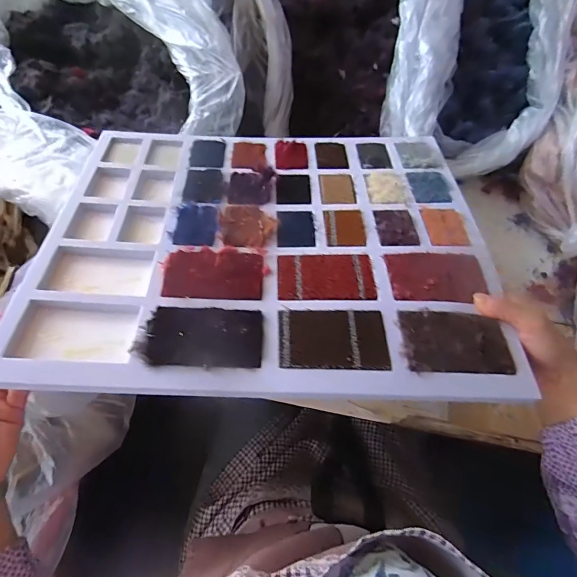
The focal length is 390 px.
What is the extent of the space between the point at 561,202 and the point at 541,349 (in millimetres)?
295

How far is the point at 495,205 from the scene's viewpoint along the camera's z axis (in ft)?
1.95

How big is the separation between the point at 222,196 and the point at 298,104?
0.950ft

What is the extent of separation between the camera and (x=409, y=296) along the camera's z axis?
0.35m

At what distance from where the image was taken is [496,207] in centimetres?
59.2

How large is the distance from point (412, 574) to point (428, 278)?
226mm

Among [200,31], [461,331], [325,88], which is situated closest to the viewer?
[461,331]

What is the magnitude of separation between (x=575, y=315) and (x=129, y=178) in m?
0.55

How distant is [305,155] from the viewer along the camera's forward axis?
484 millimetres

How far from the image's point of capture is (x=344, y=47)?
618 millimetres

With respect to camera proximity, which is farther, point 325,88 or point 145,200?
point 325,88

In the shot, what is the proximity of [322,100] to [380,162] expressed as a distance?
0.23 m

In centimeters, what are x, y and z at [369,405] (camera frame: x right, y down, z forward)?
(9.2, 13.4, 45.5)

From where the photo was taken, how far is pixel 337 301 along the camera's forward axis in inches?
13.57

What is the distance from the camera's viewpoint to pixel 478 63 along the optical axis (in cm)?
59.1

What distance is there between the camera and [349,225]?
1.333ft

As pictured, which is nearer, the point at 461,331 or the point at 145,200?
the point at 461,331

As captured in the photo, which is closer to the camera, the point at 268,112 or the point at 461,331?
the point at 461,331

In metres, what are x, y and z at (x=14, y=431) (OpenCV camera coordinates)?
(-0.224, 0.116, 0.316)

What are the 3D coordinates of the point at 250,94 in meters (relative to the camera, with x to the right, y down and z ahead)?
(-0.056, -0.282, 0.562)

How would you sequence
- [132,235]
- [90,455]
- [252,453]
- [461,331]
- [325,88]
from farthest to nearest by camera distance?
[325,88]
[252,453]
[90,455]
[132,235]
[461,331]

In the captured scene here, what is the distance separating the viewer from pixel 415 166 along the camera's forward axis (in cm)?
47.1

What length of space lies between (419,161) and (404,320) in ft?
0.78
